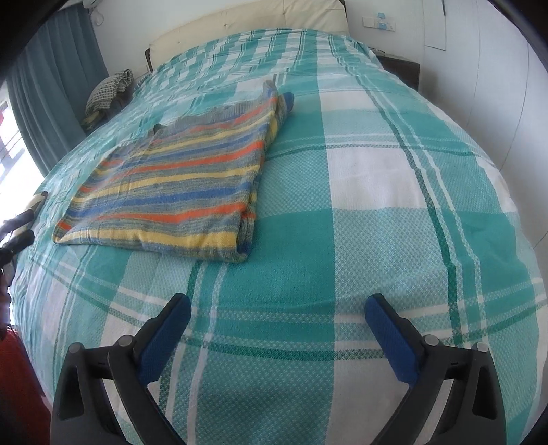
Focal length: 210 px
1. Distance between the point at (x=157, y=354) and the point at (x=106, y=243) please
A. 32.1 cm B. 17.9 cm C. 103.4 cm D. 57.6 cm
B. 17.9 cm
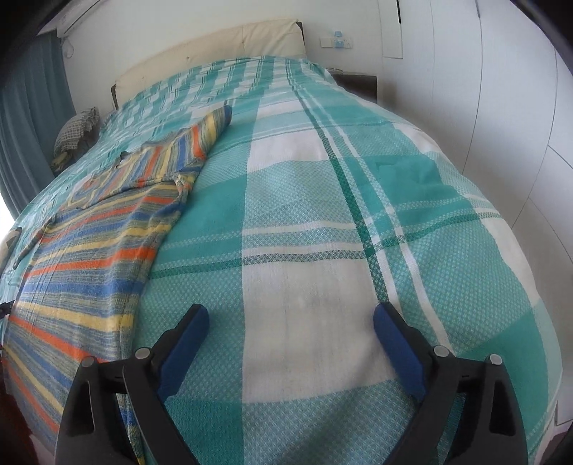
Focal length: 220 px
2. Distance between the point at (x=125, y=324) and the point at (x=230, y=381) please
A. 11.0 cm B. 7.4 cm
B. 7.4 cm
